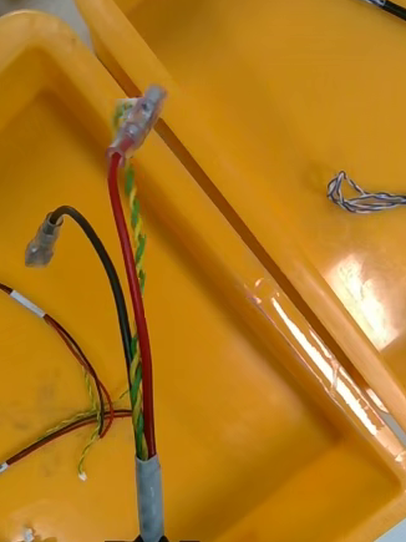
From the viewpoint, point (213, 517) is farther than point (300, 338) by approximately 3.2 inches.
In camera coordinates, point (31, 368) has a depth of 11.8 inches.
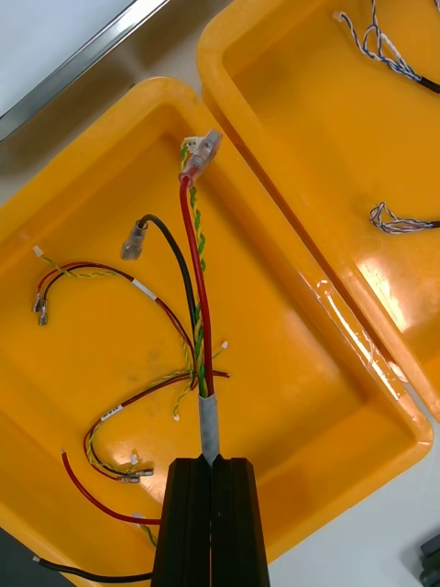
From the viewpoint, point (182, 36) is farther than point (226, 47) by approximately 2.2 inches.
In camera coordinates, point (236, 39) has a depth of 8.1 inches.
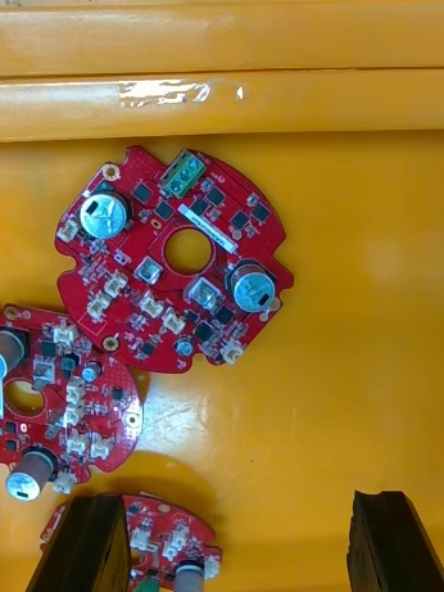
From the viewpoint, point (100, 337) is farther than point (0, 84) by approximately 3.4 inches.
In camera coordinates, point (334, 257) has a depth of 8.4 inches.
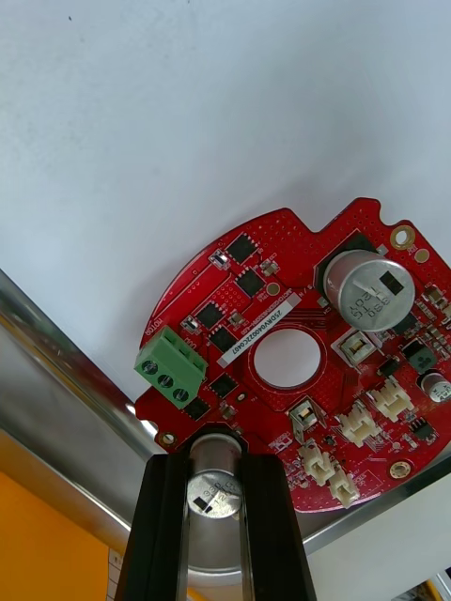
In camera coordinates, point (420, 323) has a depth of 4.3 inches.
